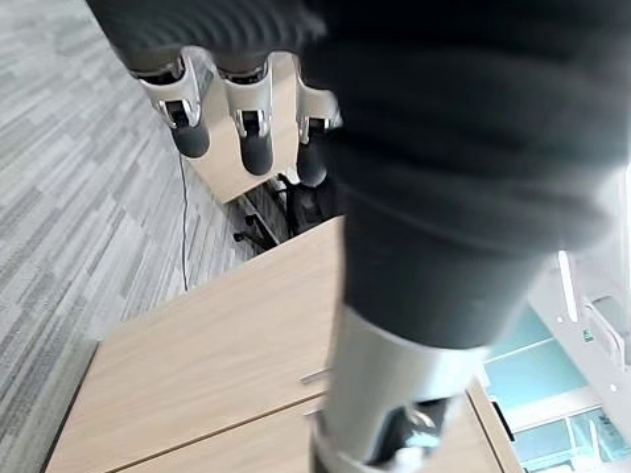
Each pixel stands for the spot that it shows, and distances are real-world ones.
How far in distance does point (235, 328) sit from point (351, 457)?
28.11 inches

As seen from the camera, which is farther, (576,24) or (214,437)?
(214,437)

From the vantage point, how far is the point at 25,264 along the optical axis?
3.193ft

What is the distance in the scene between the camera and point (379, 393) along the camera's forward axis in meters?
0.076

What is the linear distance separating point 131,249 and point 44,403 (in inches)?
25.87

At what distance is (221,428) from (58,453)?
0.393m

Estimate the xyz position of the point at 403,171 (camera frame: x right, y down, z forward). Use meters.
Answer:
(0.012, -0.009, 0.057)

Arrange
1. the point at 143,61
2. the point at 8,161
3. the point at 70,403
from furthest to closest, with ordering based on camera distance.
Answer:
the point at 8,161 → the point at 70,403 → the point at 143,61

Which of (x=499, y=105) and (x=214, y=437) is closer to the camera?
(x=499, y=105)

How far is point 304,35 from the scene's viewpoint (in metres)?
0.068

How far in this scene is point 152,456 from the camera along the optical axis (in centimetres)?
63.0

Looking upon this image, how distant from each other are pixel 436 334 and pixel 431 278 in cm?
1.1

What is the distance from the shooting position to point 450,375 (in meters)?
0.073

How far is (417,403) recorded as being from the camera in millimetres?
77

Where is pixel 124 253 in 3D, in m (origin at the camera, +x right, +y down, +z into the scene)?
(-0.649, 0.055, 1.361)

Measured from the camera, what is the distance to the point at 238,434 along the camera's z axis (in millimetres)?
584

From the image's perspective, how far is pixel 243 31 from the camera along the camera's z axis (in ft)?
0.243

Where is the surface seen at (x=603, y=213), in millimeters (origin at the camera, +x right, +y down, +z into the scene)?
(39, -3, 61)

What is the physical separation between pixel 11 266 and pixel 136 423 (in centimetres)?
53.5

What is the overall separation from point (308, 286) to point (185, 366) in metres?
0.281

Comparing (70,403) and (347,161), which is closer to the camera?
(347,161)

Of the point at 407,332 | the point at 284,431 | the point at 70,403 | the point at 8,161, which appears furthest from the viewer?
the point at 8,161

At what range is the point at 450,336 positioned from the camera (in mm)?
67
